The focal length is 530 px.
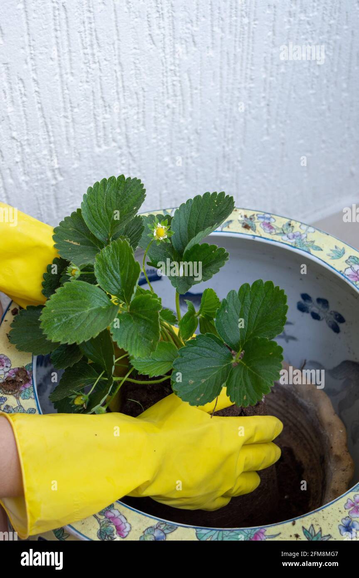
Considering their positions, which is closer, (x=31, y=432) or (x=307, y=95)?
(x=31, y=432)

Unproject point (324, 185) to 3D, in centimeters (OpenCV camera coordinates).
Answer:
(36, -26, 133)

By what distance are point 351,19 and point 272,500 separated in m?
0.91

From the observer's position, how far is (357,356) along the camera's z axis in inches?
29.3

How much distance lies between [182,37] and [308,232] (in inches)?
15.2

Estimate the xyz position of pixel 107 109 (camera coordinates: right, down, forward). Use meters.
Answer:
(-0.11, -0.29, 0.85)

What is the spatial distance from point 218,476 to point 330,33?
88 cm

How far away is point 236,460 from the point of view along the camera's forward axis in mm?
587

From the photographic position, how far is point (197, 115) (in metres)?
0.97

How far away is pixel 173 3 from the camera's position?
31.7 inches

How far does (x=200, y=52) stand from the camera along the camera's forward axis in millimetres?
890

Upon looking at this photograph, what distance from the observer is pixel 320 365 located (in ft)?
2.67

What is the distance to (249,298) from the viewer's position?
0.52 meters

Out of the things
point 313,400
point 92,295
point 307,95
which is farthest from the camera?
point 307,95

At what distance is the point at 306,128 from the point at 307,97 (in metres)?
0.07

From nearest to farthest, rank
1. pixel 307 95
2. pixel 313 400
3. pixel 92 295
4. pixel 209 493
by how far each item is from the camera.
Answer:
pixel 92 295 < pixel 209 493 < pixel 313 400 < pixel 307 95

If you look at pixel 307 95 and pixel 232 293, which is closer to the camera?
pixel 232 293

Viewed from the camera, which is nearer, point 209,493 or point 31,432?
point 31,432

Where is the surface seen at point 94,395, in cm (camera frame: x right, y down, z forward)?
(-9, 11, 57)

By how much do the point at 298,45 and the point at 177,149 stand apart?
31 centimetres

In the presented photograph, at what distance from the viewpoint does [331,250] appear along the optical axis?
0.71 metres

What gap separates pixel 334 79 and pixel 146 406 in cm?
84

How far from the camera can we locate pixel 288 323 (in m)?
0.80
